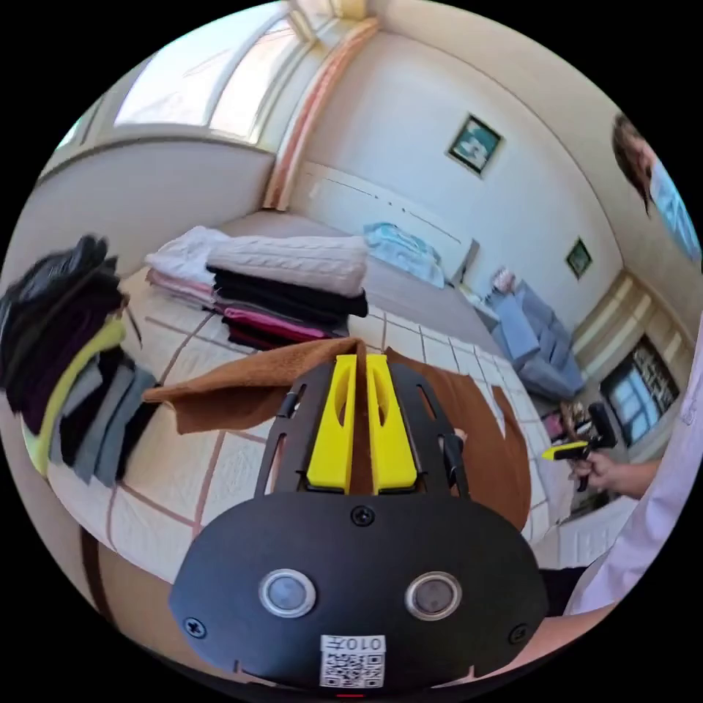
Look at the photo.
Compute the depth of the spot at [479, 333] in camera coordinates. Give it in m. Roughly 1.29 m
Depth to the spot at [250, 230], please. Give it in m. Roughly 1.08 m
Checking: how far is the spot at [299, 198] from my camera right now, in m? Roughly 1.66 m
